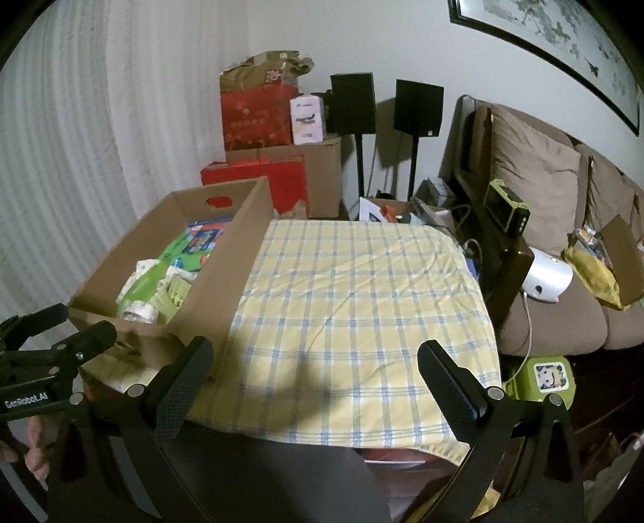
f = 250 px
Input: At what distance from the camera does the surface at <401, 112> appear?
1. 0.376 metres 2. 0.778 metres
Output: 2. 0.778 metres
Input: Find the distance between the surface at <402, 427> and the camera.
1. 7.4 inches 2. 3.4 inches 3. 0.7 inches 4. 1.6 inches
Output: 1. 7.4 inches
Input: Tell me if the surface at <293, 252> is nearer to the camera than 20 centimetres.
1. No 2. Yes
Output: 1. No
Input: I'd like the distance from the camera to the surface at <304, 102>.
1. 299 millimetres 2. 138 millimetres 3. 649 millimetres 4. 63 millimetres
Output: 3. 649 millimetres
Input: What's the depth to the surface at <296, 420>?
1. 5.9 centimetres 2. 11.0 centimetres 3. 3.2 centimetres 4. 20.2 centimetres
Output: 4. 20.2 centimetres
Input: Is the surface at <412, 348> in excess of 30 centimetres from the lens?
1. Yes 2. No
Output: 2. No
